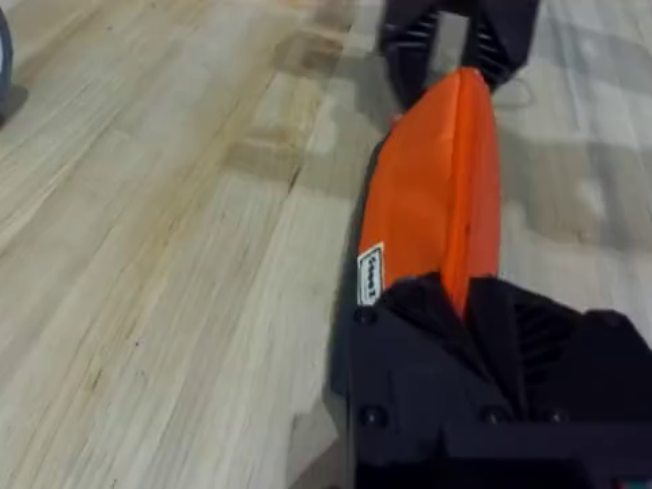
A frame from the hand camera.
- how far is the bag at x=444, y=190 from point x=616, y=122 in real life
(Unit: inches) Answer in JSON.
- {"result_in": 13.2}
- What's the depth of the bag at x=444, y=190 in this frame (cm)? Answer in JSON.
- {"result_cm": 21.8}
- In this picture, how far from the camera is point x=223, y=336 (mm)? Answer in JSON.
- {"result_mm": 265}
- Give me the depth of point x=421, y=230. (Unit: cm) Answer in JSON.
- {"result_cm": 22.1}
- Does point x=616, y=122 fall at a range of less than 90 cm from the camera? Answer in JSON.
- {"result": true}
